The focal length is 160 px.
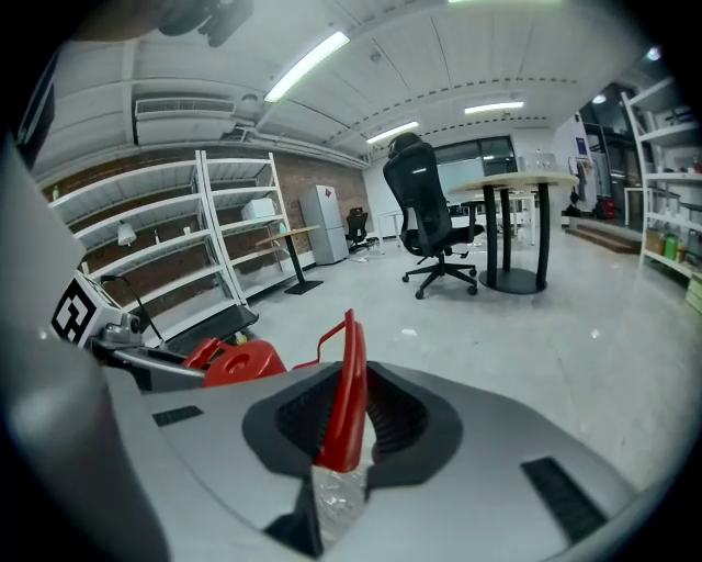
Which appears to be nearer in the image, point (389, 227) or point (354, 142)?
point (354, 142)

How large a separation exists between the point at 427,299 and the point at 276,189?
7.685ft

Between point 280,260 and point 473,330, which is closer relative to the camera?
point 473,330

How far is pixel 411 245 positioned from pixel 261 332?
4.428 ft

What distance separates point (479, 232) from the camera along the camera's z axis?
1057 mm

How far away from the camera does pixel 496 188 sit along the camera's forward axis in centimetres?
83.3

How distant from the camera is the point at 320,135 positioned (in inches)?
117.02

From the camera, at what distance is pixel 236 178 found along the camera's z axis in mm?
1974

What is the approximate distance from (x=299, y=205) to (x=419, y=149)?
2901mm

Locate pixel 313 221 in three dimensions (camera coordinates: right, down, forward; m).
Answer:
(-0.830, -1.166, 3.014)

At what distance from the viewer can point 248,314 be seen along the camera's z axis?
3.693 ft

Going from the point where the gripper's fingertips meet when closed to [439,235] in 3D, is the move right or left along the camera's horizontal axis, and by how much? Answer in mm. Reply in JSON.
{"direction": "right", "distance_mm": 525}

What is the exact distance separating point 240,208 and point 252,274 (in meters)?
1.08

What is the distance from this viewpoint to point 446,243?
0.98m

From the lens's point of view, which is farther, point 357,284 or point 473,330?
point 357,284

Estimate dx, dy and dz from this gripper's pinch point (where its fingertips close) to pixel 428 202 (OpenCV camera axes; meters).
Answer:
(0.481, -0.576, 0.872)

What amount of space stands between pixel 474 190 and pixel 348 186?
424.8cm

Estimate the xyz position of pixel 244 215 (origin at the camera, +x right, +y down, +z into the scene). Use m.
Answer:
(-1.607, -0.947, 2.009)

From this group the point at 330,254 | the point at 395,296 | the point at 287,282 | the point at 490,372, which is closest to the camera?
the point at 490,372

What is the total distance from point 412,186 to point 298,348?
1.26 meters

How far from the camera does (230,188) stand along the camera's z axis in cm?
198.7

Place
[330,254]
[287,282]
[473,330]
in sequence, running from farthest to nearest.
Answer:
[330,254] > [287,282] > [473,330]

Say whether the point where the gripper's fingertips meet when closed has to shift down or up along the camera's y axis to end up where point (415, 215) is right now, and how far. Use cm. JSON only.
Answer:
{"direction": "up", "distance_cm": 49.9}

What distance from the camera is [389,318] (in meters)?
1.02

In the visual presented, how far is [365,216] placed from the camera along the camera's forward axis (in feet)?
11.91

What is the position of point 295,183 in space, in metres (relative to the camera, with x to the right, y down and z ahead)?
(-1.251, -2.019, 3.002)

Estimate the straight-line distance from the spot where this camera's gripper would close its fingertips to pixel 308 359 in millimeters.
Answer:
819
